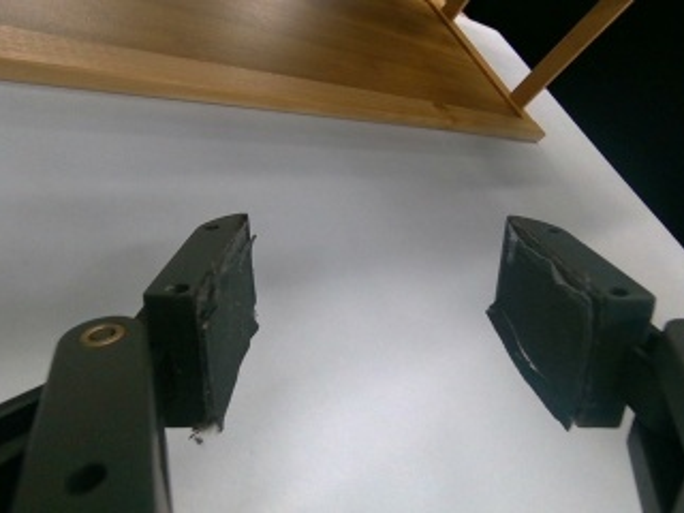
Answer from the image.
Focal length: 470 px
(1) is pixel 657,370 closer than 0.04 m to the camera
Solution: nope
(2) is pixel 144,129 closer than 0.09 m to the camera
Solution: nope
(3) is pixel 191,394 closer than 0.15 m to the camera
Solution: yep
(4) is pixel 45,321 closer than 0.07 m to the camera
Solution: nope
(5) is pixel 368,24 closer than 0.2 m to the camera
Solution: nope
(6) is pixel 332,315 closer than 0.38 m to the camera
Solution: yep
